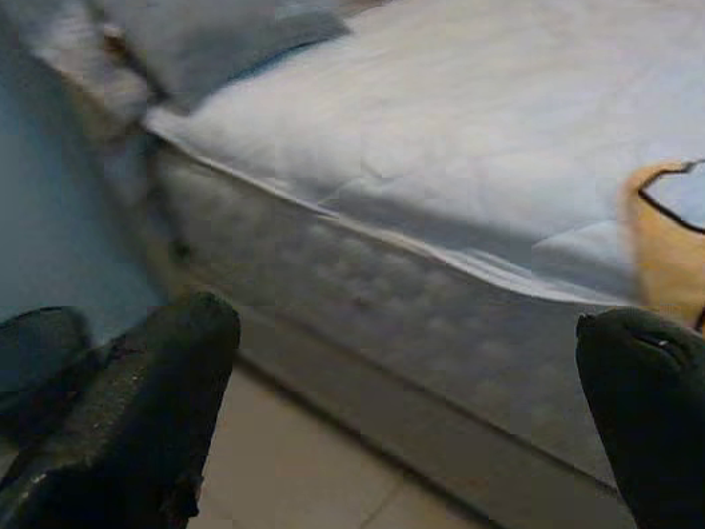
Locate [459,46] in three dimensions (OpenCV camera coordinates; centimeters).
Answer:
(17.3, -34.8, 89.4)

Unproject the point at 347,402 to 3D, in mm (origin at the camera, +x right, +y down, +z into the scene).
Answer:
(-6, 223, 882)

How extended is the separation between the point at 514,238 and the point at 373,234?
174 mm

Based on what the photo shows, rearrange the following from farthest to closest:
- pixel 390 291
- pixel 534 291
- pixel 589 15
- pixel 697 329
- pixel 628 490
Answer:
pixel 589 15, pixel 390 291, pixel 534 291, pixel 697 329, pixel 628 490

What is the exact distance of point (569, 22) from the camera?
89.2cm

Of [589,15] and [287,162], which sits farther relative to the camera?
[589,15]

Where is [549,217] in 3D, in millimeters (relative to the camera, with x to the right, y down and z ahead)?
(179, -42, 499)

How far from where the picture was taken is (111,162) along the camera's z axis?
0.976 meters

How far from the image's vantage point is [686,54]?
68.6 centimetres

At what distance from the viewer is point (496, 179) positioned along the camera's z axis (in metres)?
0.549

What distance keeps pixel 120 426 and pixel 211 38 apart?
982 millimetres

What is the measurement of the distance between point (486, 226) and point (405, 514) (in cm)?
56.1

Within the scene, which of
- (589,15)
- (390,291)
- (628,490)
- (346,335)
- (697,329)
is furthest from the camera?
(589,15)

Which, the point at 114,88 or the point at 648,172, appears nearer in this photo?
the point at 648,172

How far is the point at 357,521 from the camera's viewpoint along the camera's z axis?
0.884m

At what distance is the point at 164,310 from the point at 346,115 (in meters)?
0.678

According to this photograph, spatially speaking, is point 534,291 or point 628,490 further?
point 534,291

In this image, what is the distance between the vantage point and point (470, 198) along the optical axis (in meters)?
0.554

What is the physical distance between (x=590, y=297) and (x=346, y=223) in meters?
0.293

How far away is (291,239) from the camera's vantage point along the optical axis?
75.1 centimetres

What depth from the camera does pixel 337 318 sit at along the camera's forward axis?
2.530 ft

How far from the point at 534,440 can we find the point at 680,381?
0.587m

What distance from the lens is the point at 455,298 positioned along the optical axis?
57.8 cm
